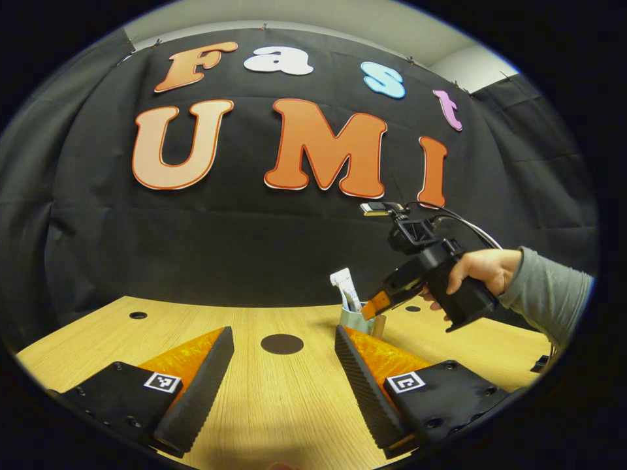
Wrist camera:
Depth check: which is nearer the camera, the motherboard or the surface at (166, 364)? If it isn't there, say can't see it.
can't see it
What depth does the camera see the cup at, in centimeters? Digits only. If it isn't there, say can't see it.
42.8
